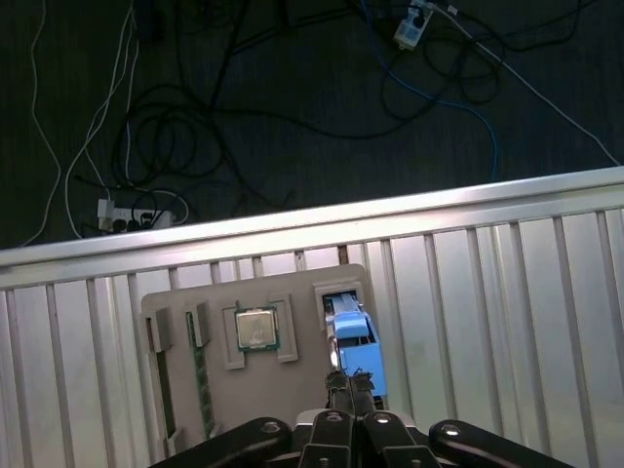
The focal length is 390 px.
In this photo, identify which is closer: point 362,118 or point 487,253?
point 487,253

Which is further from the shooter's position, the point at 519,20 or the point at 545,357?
the point at 519,20

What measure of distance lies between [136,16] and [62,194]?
0.607m

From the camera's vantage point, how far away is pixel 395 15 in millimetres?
1160

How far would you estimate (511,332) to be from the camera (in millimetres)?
347

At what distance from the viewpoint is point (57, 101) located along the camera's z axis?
1.219m

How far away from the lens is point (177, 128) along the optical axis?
1194 millimetres

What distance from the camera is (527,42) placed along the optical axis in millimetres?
1173

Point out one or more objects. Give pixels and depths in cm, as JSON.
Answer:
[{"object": "disk", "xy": [353, 332], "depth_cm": 19.2}, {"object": "power strip", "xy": [137, 215], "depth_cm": 117.8}, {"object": "green RAM stick", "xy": [200, 381], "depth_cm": 32.6}, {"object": "ribbed metal desk", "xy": [487, 293], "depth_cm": 34.9}, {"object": "CPU", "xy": [255, 329], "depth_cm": 33.4}, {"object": "grey tray", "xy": [293, 283], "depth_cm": 34.6}]

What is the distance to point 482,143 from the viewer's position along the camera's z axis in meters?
1.170

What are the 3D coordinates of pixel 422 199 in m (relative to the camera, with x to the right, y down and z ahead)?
(0.101, -0.036, 0.352)

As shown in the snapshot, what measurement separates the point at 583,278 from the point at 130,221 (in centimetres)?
115.5

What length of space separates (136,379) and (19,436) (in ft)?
0.401

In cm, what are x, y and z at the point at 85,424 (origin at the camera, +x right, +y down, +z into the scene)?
(-21.1, 17.3, 35.4)

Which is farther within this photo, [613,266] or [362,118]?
[362,118]

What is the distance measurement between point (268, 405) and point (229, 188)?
91.6 centimetres

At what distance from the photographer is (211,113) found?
1189 mm

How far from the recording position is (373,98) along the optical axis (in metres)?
1.177
